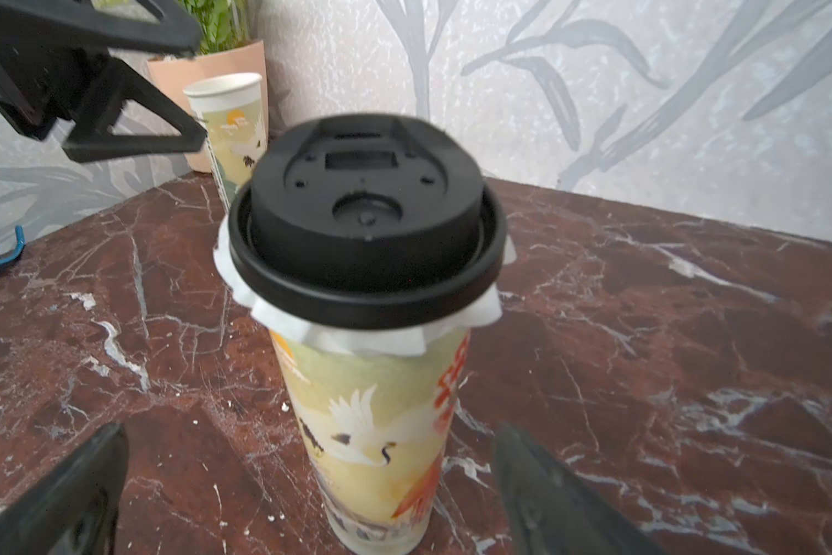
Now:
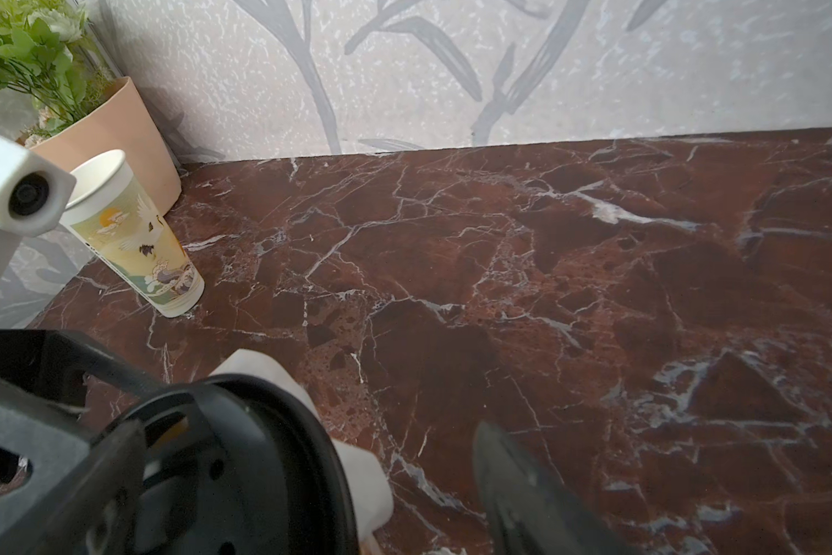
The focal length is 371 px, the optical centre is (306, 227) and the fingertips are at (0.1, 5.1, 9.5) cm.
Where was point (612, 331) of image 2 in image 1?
[670, 352]
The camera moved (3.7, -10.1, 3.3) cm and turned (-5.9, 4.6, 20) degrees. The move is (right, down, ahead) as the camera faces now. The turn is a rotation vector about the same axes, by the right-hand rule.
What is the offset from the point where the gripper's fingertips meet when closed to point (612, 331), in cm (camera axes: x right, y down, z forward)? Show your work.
Match in image 1: (670, 352)
Lens distortion: small
Corrected for the turn = (670, 352) rotated by (5.9, -4.6, -20) degrees = (625, 189)
Parallax in y = 189 - 331 = -142 px
Pixels from centre = 189 - 227 = -38 px
Depth = (focal length · move down - pixels from centre · move ahead) / parallax = (371 · (-10.1) - (-38) · 3.3) / (-142) = (-3747.1 - (-125.4)) / (-142) = -3621.7 / (-142) = 25.5 cm
Right of the camera ≈ 21.1 cm
Down from the camera ≈ 6.7 cm
Offset = (right, down, depth) - fingertips = (21.1, 6.7, 25.5) - (0.1, 5.1, 9.5) = (21.0, 1.6, 16.0) cm
Between the fingers? no
